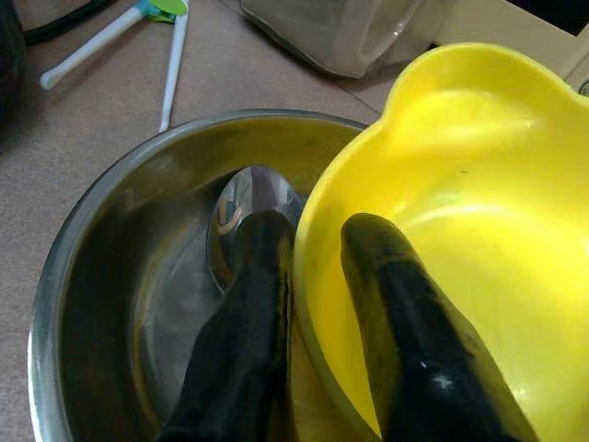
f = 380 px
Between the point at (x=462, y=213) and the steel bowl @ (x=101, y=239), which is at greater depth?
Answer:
point at (x=462, y=213)
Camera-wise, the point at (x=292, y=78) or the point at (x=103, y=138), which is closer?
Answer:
point at (x=103, y=138)
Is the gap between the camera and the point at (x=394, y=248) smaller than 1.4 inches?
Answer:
No.
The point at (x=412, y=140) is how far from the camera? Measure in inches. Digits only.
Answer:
5.2
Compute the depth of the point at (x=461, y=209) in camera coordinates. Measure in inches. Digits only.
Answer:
5.7
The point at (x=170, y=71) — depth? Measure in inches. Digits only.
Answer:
8.0
